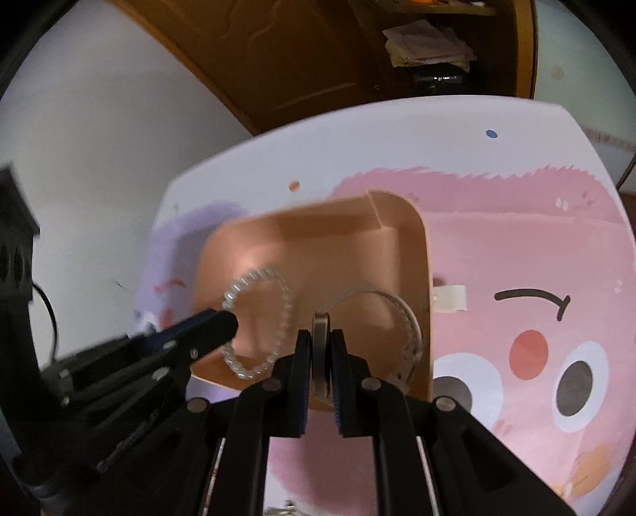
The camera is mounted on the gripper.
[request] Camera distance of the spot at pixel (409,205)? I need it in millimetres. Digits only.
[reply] 128
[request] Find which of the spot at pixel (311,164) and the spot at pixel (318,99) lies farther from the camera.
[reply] spot at pixel (318,99)
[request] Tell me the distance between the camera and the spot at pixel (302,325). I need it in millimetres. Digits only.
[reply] 181
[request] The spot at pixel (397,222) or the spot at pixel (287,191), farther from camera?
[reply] spot at pixel (287,191)
